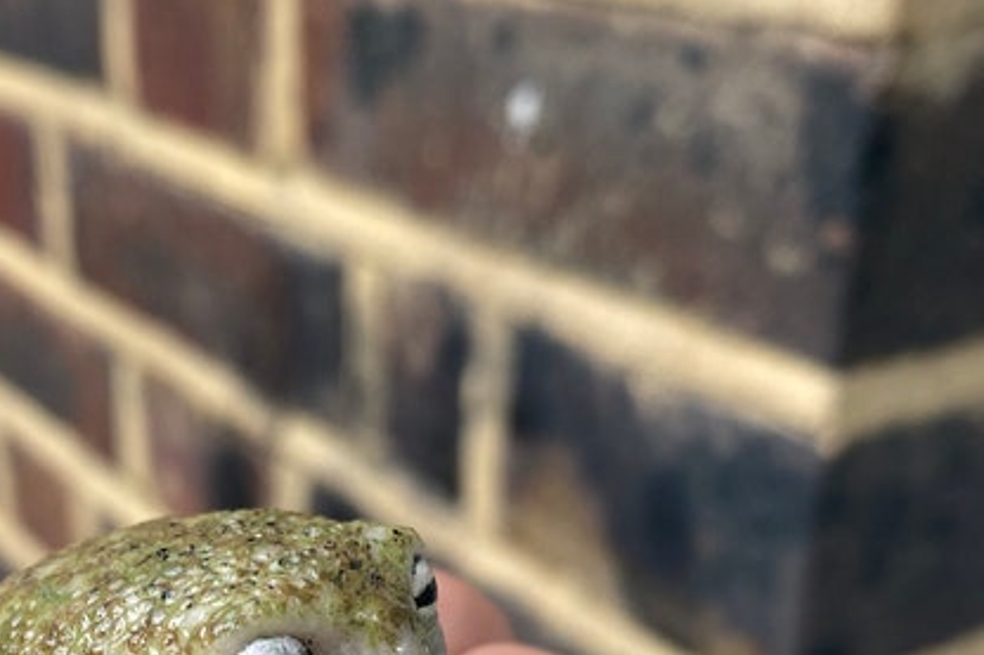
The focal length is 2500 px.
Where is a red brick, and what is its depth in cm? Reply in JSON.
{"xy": [214, 277], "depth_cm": 91.0}
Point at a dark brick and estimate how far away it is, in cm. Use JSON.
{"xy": [677, 504], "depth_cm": 75.7}
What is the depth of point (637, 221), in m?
0.74
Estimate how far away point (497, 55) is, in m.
0.77
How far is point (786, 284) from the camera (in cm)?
69.9
